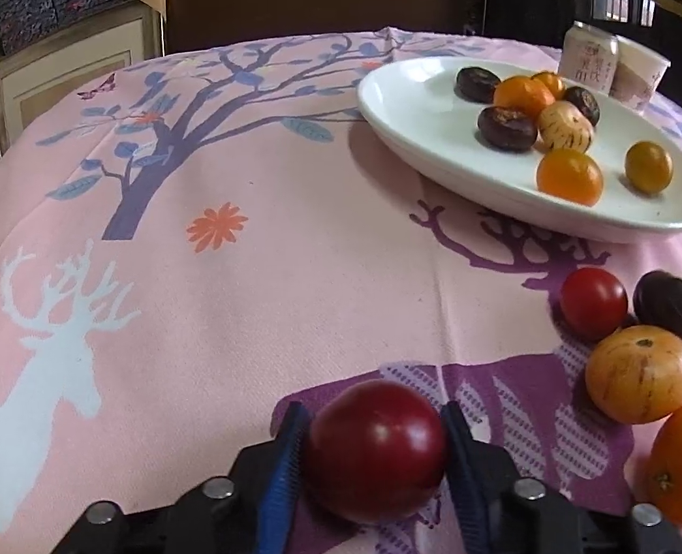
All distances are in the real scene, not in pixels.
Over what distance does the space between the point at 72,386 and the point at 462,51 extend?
1.724 ft

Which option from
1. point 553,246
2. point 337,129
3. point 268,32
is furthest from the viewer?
point 268,32

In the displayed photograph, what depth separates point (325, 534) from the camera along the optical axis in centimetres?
10.1

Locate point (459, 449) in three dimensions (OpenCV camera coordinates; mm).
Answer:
(29, 43, 90)

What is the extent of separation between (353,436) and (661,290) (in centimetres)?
13.1

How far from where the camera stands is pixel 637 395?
99mm

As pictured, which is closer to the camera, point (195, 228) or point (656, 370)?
point (656, 370)

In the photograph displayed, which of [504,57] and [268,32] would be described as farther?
[268,32]

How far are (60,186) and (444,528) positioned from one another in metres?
0.320

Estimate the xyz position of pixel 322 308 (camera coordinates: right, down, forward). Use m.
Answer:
(-0.008, 0.012, 0.161)

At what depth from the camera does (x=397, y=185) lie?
0.221 meters

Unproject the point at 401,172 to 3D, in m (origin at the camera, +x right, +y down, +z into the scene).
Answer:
(0.035, -0.062, 0.230)

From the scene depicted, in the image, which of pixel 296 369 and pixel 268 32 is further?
pixel 268 32

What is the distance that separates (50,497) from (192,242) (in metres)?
0.135

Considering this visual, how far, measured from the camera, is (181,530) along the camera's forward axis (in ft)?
0.201

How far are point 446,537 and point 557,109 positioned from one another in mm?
261

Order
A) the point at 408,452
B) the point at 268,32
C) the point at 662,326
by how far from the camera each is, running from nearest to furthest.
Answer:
the point at 408,452
the point at 662,326
the point at 268,32

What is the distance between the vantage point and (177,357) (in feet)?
0.480

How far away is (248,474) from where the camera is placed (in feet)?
0.271

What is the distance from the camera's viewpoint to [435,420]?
0.099m

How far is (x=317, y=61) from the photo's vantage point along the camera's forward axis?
0.395 meters

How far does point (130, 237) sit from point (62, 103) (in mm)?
401

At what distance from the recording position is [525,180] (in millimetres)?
220
